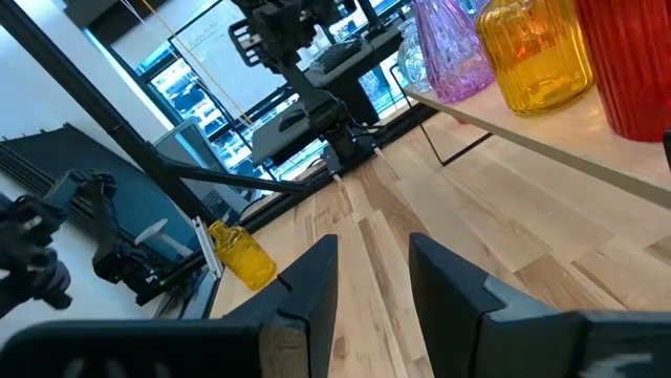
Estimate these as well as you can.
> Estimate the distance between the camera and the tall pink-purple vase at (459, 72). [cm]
33.1cm
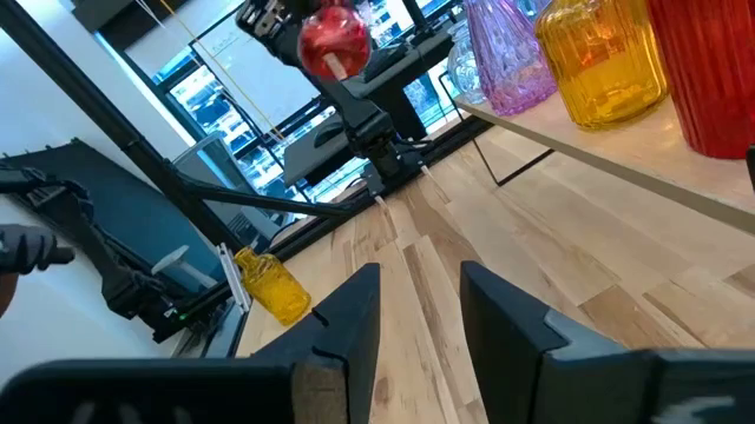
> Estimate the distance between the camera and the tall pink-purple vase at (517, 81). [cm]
33.2cm
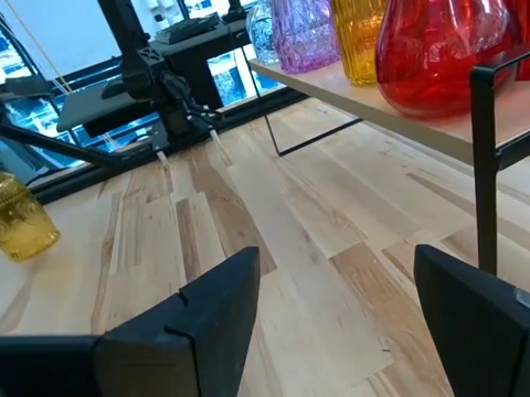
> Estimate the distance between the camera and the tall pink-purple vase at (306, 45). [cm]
32.9cm
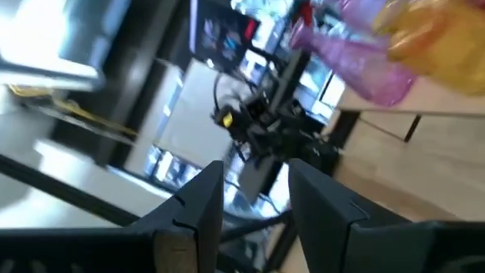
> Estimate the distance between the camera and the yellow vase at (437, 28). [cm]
18.8cm
